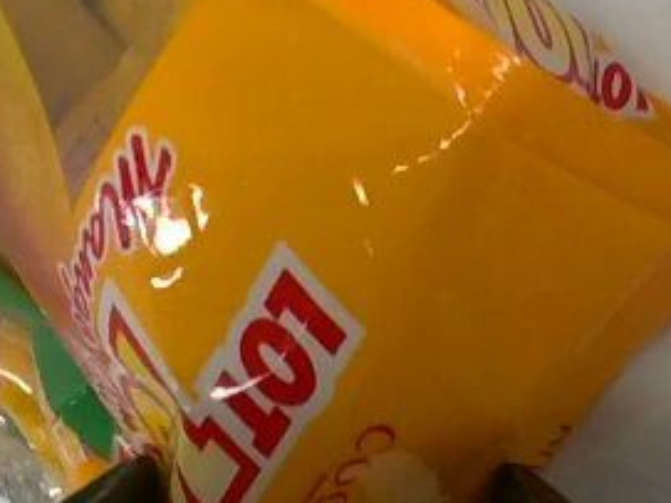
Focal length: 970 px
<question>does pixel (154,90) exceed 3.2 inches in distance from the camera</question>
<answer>yes</answer>
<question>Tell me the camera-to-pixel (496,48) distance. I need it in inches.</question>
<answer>Estimated at 3.7 inches.</answer>
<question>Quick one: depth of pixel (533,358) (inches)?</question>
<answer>Maybe 4.3 inches.</answer>
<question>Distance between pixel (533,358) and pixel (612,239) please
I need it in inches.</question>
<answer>I get 0.6 inches.</answer>
